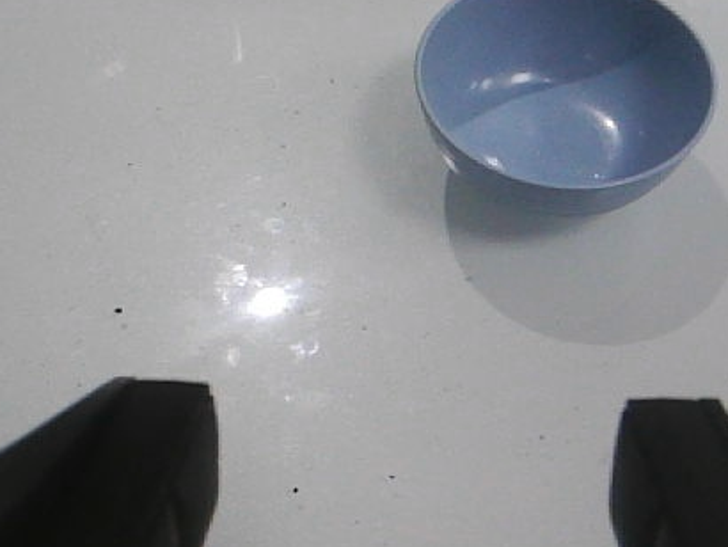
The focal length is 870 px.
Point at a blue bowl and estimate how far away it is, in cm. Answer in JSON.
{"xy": [565, 87], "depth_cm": 45.4}
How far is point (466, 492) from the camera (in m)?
0.344
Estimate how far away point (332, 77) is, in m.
0.468
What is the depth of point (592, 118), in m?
0.448
